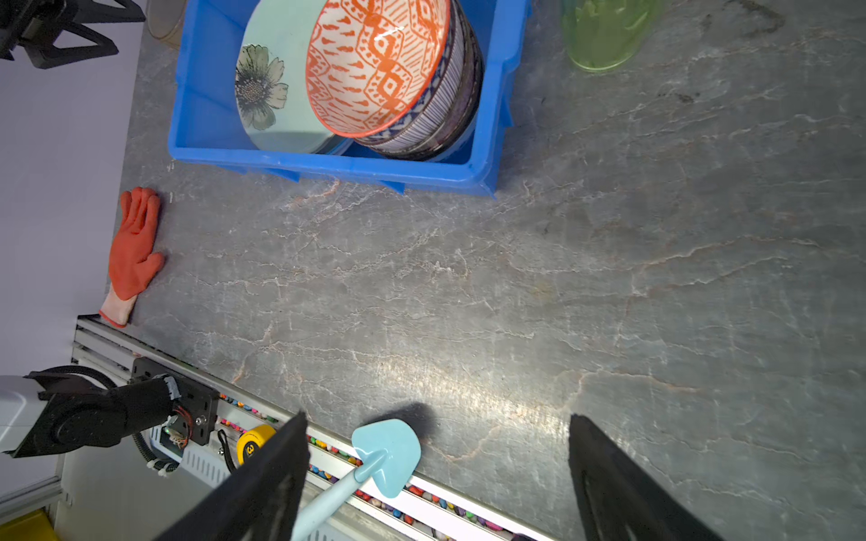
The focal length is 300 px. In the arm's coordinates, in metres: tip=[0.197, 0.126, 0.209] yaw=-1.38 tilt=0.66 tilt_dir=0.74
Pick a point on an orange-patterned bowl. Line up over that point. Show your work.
Orange-patterned bowl: at (377, 42)
Spot straight below the gripper: (516, 337)
Offset right in the image ~ -0.093 m
Offset up in the image ~ 0.227 m
Image right, in the arm's axes = (cos(yaw), sin(yaw)) = (cos(-1.38), sin(-1.38)) = (0.190, -0.982)
Image up, in the arm's axes = (-sin(yaw), cos(yaw)) = (0.982, 0.190)
Move = offset right * image right + offset up * image up = -0.093 * (0.190, -0.982) + 0.227 * (0.982, 0.190) = (0.205, 0.134) m
Target = tip + move = (0.197, 0.126) + (0.205, 0.134) = (0.402, 0.260) m
Distance to move = sqrt(0.205**2 + 0.134**2) = 0.245 m
Lined up to begin with (within 0.02 m)? 0.245 >= 0.02, so no
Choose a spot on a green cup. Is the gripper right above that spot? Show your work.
Green cup: at (609, 42)
Spot straight below the gripper: (516, 337)
Offset right in the image ~ 0.080 m
Offset up in the image ~ 0.221 m
Image right, in the arm's axes = (cos(yaw), sin(yaw)) = (cos(-1.38), sin(-1.38)) = (0.190, -0.982)
Image up, in the arm's axes = (-sin(yaw), cos(yaw)) = (0.982, 0.190)
Move = offset right * image right + offset up * image up = 0.080 * (0.190, -0.982) + 0.221 * (0.982, 0.190) = (0.232, -0.037) m
Target = tip + move = (0.197, 0.126) + (0.232, -0.037) = (0.429, 0.089) m
Distance to move = sqrt(0.232**2 + (-0.037)**2) = 0.235 m
Lined up (within 0.02 m)? 0.235 >= 0.02, so no
